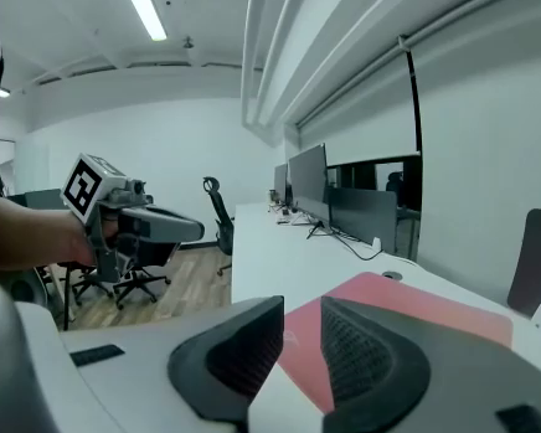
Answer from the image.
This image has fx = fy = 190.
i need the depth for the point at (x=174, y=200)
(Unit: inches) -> Around 113.3 inches.
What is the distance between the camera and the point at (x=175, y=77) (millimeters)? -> 2711 millimeters or so.
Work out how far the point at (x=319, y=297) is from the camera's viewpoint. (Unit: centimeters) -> About 47.9 centimeters from the camera.
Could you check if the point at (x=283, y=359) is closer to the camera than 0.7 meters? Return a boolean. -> true
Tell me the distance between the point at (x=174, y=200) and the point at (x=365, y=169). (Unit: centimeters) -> 277.8 centimeters or so.
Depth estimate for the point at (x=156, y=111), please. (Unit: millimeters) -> About 2705 millimeters.
